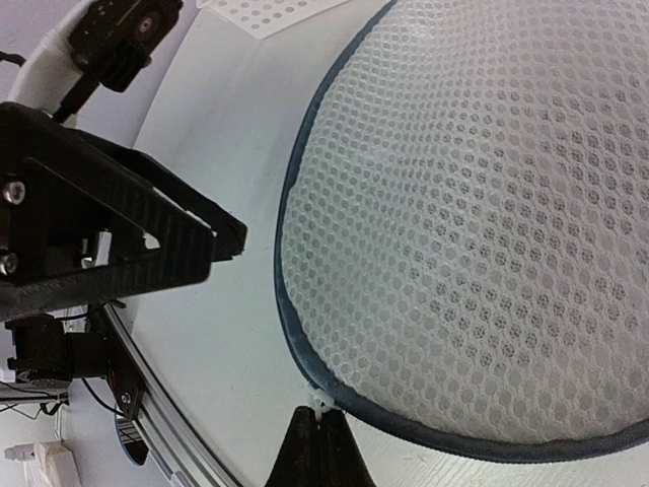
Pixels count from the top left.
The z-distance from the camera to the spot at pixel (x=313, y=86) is 281 millimetres.
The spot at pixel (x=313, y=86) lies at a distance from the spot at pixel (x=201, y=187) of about 160 millimetres.
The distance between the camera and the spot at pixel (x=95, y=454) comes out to 458 millimetres.
